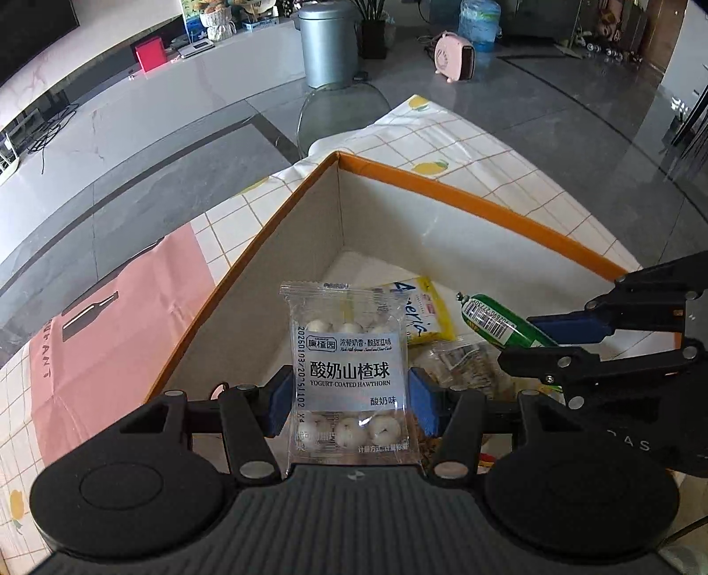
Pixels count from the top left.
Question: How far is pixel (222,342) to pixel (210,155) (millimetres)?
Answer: 1136 millimeters

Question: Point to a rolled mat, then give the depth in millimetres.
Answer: This photo doesn't show any rolled mat.

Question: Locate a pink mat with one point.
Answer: (111,332)

